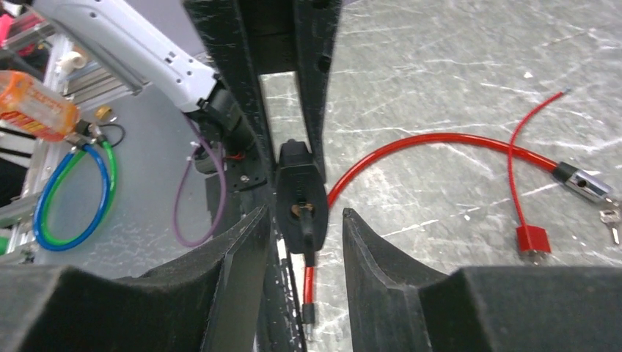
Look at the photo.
Euclidean distance to the thin metal key from fingertips ... 43.1 cm
